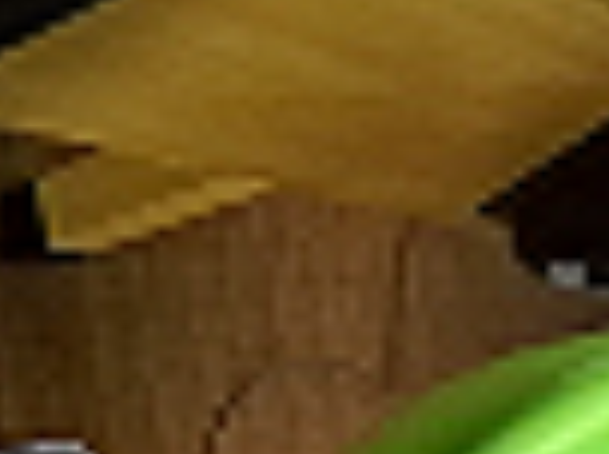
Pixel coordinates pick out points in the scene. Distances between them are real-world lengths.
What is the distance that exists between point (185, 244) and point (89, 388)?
28.8cm

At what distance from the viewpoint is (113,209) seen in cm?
108.7

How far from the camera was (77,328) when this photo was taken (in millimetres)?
1253

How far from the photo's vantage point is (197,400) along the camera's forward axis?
4.643 feet

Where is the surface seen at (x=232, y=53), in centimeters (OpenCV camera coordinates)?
(-1.9, -4.4, 28.2)

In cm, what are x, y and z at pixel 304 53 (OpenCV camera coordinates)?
(-0.1, -4.4, 28.8)

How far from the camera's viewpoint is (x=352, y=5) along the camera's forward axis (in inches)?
10.46

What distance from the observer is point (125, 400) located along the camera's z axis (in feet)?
4.26

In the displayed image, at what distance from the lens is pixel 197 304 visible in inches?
57.61

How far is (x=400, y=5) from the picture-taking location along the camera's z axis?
27.0 centimetres

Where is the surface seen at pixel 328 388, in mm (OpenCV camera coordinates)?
(33, 246, 1685)

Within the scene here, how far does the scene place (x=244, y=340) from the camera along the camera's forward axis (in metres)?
1.53

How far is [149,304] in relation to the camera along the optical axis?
4.511ft
